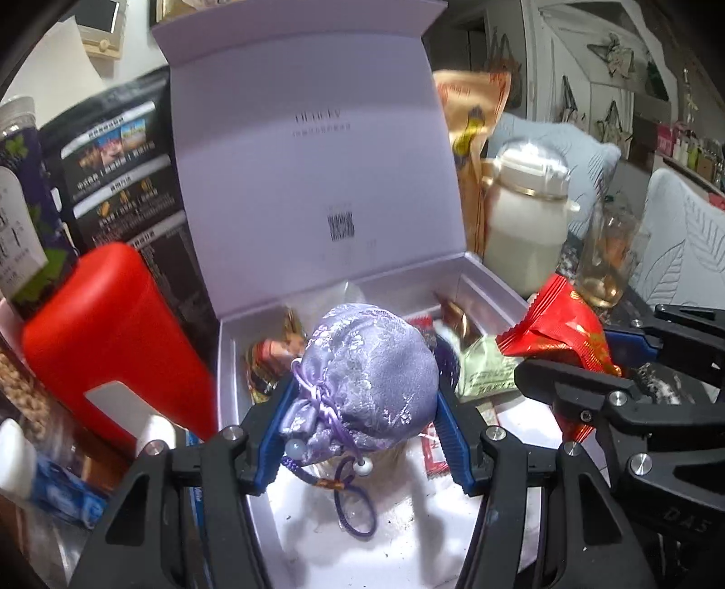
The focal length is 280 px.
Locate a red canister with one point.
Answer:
(118, 326)

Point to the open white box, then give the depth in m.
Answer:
[490,277], 0.216 m

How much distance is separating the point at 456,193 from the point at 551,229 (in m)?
0.097

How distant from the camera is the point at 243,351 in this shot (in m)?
0.204

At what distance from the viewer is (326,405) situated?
8.7cm

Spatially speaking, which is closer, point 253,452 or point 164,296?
point 253,452

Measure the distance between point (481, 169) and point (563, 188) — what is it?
82 millimetres

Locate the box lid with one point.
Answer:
(308,150)

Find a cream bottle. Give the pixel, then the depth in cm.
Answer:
[530,218], 20.7 cm

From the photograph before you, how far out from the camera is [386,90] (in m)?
0.176

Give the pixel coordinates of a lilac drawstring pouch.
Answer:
[372, 372]

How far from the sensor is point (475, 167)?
0.213 m

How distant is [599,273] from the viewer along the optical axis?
0.235 metres

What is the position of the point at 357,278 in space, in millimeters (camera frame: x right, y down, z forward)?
(-3, -22, 220)

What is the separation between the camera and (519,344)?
0.320 ft

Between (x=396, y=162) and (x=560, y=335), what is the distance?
6.81 inches

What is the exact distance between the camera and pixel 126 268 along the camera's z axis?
101mm

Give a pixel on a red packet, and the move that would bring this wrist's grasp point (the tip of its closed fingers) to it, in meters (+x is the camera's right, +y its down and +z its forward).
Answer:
[558,326], offset (0.080, -0.027, -0.038)

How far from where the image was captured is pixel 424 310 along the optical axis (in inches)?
10.05

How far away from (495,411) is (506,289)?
9.6 cm

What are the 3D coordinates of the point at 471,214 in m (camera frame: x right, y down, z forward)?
(0.103, -0.087, 0.237)

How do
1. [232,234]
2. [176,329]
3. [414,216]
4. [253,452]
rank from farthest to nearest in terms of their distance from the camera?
[414,216], [232,234], [176,329], [253,452]

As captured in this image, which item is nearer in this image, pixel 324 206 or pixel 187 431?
pixel 187 431
